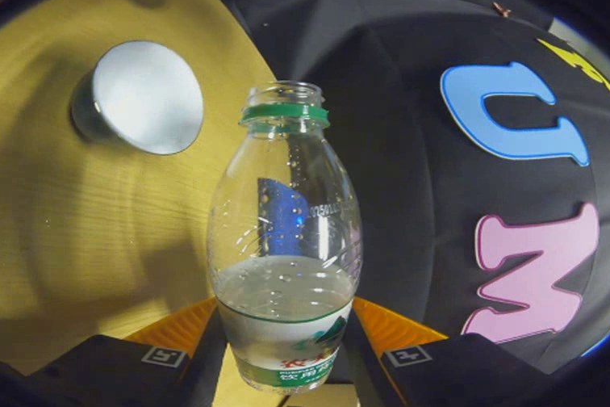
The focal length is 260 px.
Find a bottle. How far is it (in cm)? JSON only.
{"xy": [285, 222], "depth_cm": 8.7}
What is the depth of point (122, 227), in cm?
12.6
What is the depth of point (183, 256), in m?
0.175
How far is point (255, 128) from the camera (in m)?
0.094
